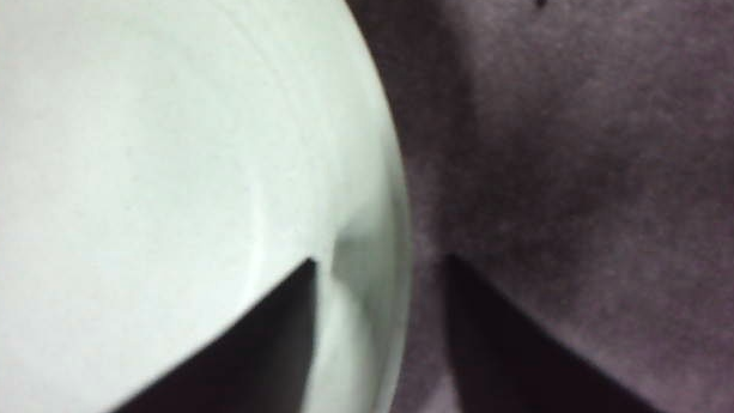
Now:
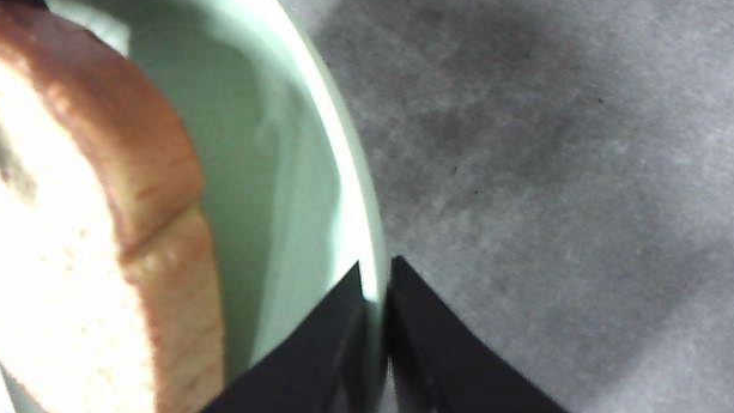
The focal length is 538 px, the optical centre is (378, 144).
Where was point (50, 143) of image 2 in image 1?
out of view
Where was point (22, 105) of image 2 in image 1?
out of view
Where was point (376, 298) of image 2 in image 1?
moved
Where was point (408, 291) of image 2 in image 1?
on the gripper
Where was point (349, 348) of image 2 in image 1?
on the gripper
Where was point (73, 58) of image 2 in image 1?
out of view
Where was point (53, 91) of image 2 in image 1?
out of view
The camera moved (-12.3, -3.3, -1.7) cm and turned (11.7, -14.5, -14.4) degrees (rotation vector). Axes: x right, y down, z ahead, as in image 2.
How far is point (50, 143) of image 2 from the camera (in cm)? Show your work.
In image 1: out of view, so can't triangulate
Estimated depth ≈ 9.7 cm
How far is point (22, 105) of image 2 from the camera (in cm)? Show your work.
In image 1: out of view, so can't triangulate
Estimated depth ≈ 9.8 cm
